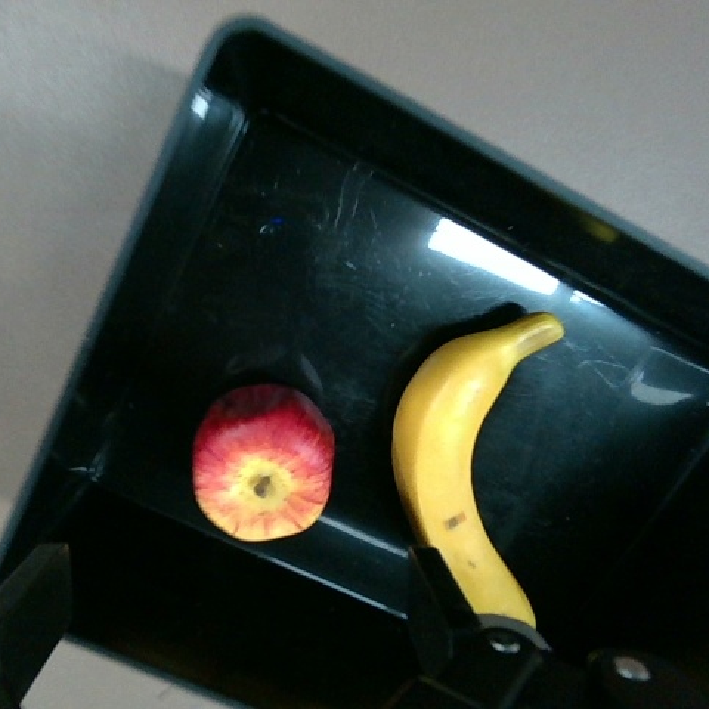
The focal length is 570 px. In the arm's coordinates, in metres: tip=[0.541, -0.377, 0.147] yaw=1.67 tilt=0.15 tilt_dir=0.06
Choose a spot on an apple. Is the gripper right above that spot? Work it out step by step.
Apple: at (263, 463)
Going straight down, the gripper lands at: (252, 455)
Gap right in the image ≈ 0.005 m
Gap up in the image ≈ -0.004 m
Image right, in the arm's axes = (cos(yaw), sin(yaw)) = (cos(1.67), sin(1.67)) = (-0.099, 0.995)
Image up, in the arm's axes = (-sin(yaw), cos(yaw)) = (-0.995, -0.099)
Move = gap right × image right + gap up × image up = 0.005 × (-0.099, 0.995) + (-0.004) × (-0.995, -0.099) = (0.003, 0.005) m
New position = tip + move = (0.541, -0.377) + (0.003, 0.005) = (0.544, -0.372) m
Distance to move = √(0.003² + 0.005²) = 0.006 m
Lined up (within 0.02 m)? 0.006 < 0.02, so yes
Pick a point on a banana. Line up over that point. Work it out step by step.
Banana: at (448, 460)
Going straight down, the gripper lands at: (252, 455)
Gap right in the image ≈ 0.094 m
Gap up in the image ≈ -0.015 m
Image right, in the arm's axes = (cos(yaw), sin(yaw)) = (cos(1.67), sin(1.67)) = (-0.099, 0.995)
Image up, in the arm's axes = (-sin(yaw), cos(yaw)) = (-0.995, -0.099)
Move = gap right × image right + gap up × image up = 0.094 × (-0.099, 0.995) + (-0.015) × (-0.995, -0.099) = (0.006, 0.095) m
New position = tip + move = (0.541, -0.377) + (0.006, 0.095) = (0.547, -0.282) m
Distance to move = √(0.006² + 0.095²) = 0.095 m
Already lined up (within 0.02 m)? 0.095 ≥ 0.02, so no
